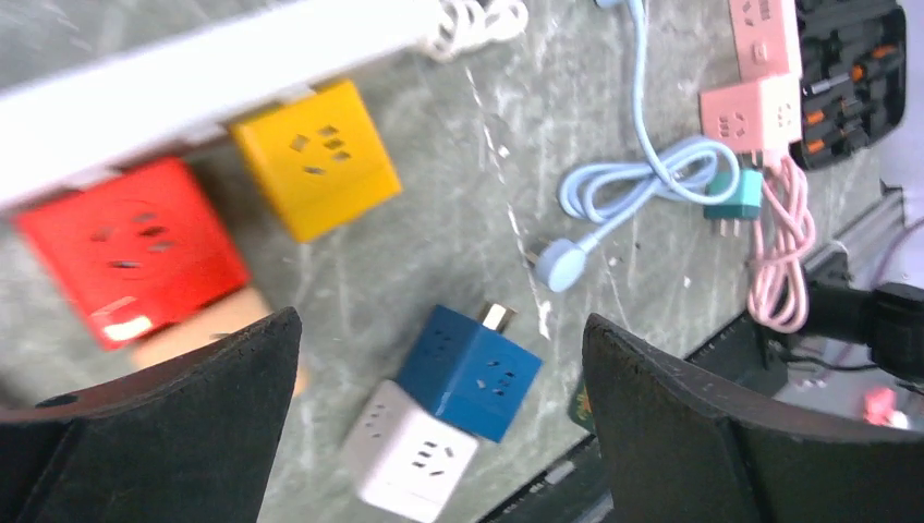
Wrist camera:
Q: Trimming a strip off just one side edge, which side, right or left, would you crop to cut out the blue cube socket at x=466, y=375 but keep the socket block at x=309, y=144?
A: Right.
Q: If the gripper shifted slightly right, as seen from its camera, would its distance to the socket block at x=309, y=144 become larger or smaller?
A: Larger.
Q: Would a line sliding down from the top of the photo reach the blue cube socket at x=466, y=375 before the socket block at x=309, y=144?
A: No.
